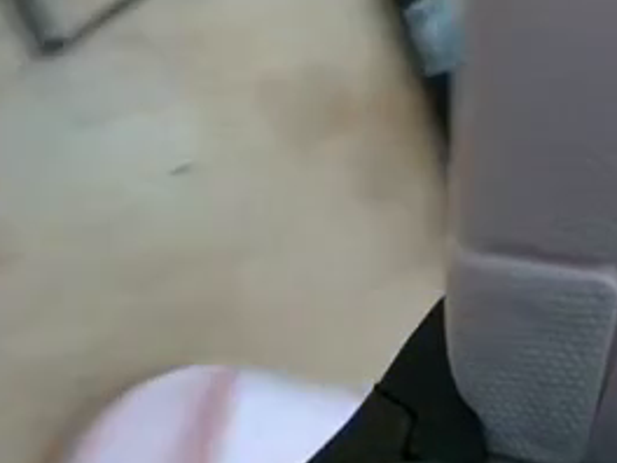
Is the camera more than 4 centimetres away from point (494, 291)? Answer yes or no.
Yes
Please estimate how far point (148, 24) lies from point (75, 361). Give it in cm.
Roughly 17.4 centimetres
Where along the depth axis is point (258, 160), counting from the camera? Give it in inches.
Roughly 17.8 inches
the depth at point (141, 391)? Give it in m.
Roughly 0.373 metres
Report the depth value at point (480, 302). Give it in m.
Roughly 0.066 metres
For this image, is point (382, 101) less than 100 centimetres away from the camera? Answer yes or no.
Yes
